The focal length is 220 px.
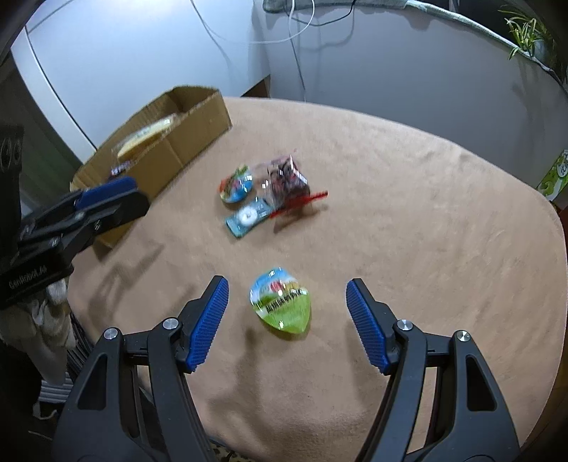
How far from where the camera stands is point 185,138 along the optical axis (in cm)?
24.1

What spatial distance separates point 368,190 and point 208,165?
19.5cm

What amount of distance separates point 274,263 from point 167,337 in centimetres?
12.6

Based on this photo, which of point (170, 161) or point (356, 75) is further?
point (356, 75)

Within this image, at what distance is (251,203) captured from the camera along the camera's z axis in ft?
0.70

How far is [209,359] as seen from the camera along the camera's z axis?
148 millimetres

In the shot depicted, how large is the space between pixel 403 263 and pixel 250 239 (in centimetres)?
14.0

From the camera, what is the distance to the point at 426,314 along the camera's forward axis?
141 millimetres

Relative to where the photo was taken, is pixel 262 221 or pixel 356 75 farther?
pixel 356 75

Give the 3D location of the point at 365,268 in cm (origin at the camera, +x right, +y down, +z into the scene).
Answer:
(6.7, 3.6, 17.1)

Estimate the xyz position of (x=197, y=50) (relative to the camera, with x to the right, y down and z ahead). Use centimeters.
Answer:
(-22.3, -44.0, 38.9)

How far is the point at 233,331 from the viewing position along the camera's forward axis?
159mm

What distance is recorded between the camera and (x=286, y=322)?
14.3 cm

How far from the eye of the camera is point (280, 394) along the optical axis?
12.9 centimetres

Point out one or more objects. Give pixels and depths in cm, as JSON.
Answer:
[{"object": "box", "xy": [199, 128], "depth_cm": 25.1}, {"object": "green jelly cup", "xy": [284, 307], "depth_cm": 14.6}]

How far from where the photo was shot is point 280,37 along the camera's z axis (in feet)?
1.71

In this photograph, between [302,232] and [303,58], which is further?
[303,58]

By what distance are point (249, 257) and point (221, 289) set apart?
0.08 m
